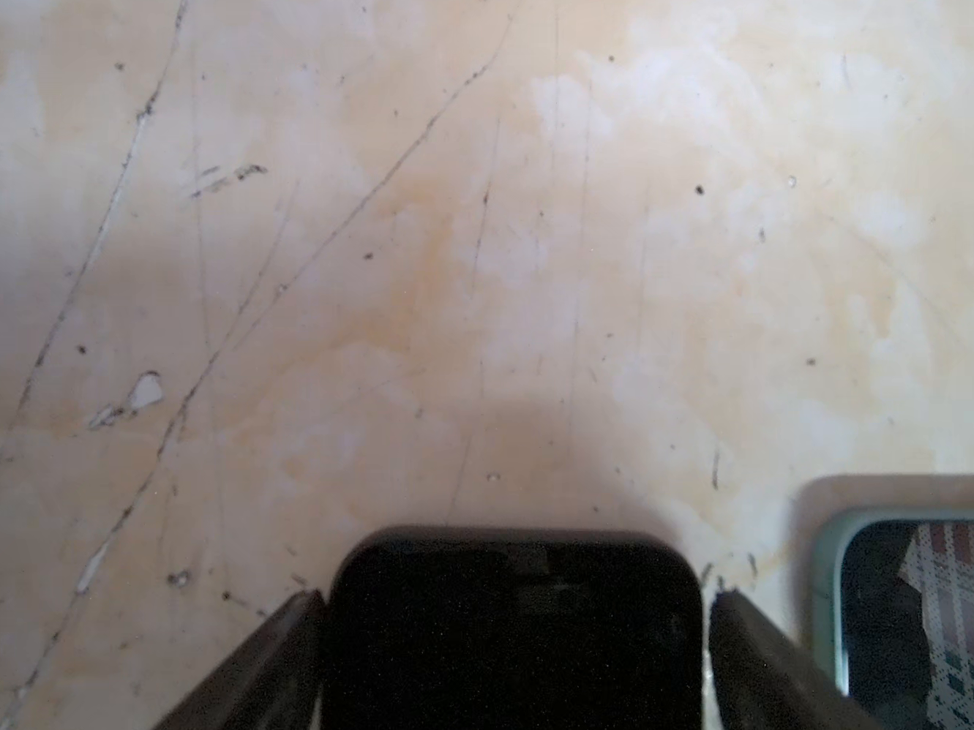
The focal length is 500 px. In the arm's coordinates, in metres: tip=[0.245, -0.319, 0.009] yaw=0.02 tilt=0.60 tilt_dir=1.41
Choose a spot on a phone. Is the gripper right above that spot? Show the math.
Phone: at (511, 667)
Going straight down, the gripper lands at: (513, 627)
Gap right in the image ~ 0.000 m
Gap up in the image ~ -0.007 m
Image right, in the arm's axes = (cos(yaw), sin(yaw)) = (cos(0.02), sin(0.02)) = (1.000, 0.020)
Image up, in the arm's axes = (-sin(yaw), cos(yaw)) = (-0.020, 1.000)
Move = gap right * image right + gap up * image up = 0.000 * (1.000, 0.020) + (-0.007) * (-0.020, 1.000) = (0.000, -0.007) m
Target = tip + move = (0.245, -0.319) + (0.000, -0.007) = (0.245, -0.326) m
Distance to move = sqrt(0.000**2 + (-0.007)**2) = 0.007 m
Lined up (within 0.02 m)? 0.007 < 0.02, so yes
